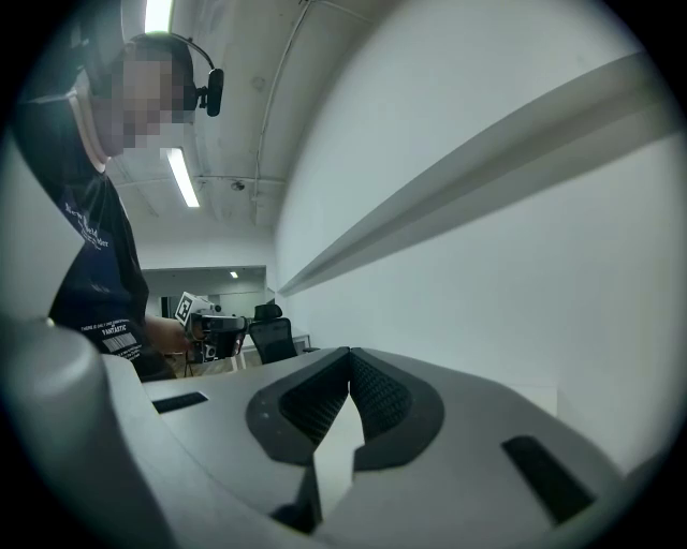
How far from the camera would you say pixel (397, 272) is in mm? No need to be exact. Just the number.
749
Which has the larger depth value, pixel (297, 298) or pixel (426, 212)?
pixel (297, 298)
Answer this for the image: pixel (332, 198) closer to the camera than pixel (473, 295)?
No.
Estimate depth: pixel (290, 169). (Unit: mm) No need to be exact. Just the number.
2040
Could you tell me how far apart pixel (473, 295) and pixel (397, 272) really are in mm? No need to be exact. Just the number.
353
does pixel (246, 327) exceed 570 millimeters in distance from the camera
No.
